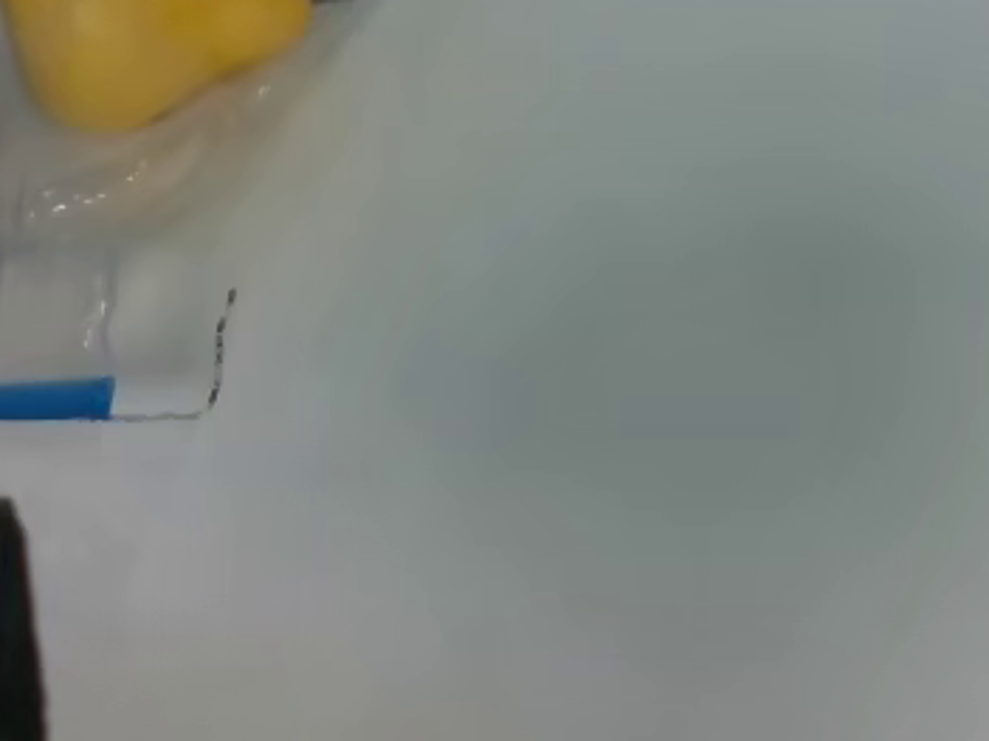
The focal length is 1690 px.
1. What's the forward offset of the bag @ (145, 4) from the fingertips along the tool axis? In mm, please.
381 millimeters.
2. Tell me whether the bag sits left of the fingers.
Yes.
